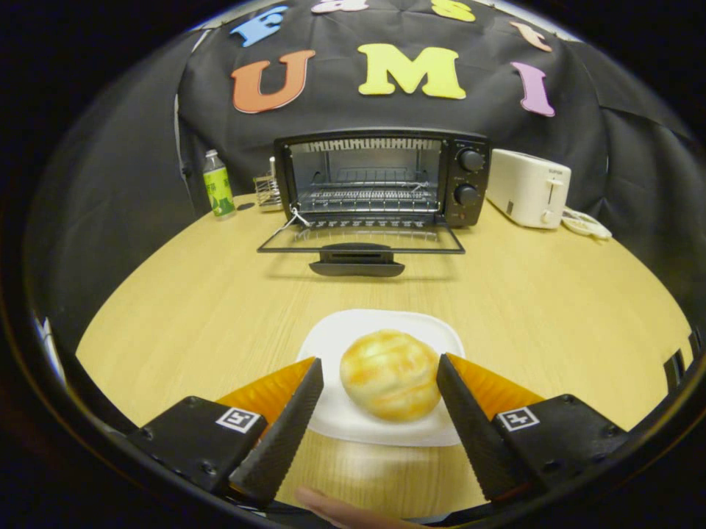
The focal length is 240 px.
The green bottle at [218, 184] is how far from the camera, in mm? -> approx. 480 mm
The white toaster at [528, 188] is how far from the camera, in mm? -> approx. 340 mm
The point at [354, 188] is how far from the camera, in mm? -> approx. 529 mm
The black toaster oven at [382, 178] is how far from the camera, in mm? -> approx. 529 mm
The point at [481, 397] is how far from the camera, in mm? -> approx. 82 mm
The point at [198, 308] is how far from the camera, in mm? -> approx. 258 mm
